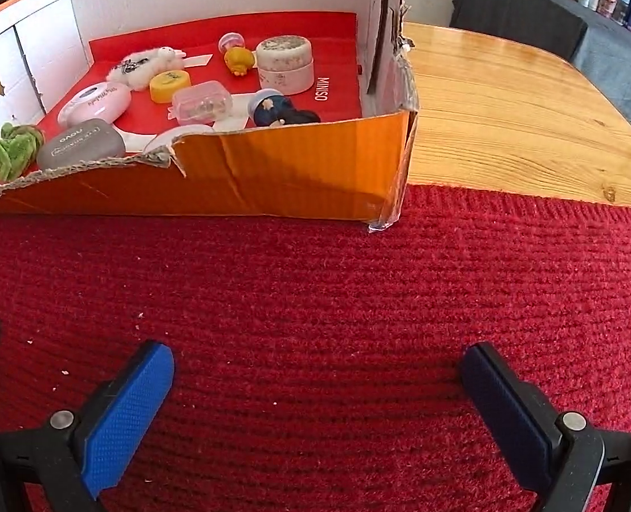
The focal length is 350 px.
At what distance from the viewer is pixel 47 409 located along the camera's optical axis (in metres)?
0.095

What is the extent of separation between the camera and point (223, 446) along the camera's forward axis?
95mm

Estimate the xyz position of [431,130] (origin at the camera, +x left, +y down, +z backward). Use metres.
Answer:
(-0.071, -0.077, -0.198)

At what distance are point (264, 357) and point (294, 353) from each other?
0.40 inches

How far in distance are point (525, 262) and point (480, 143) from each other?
93 mm

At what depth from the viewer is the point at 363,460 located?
0.307 feet

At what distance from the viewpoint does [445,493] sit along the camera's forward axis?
85mm

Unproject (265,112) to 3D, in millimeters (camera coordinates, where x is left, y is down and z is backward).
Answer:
(24, -69, -159)

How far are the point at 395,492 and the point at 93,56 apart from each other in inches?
15.81

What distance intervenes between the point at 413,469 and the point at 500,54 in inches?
15.36

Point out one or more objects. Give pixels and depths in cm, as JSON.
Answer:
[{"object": "orange cardboard box", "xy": [296, 171], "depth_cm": 11.1}, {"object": "red knitted mat", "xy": [376, 291], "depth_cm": 12.8}]

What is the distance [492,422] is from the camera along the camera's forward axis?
82 millimetres

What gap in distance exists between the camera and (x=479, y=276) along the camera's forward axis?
131 millimetres

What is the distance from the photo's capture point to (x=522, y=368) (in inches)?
4.25

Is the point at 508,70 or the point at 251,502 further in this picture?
the point at 508,70

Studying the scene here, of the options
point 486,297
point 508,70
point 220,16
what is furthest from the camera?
point 508,70

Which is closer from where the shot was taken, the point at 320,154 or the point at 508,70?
the point at 320,154

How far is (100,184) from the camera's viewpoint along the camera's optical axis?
0.109 m
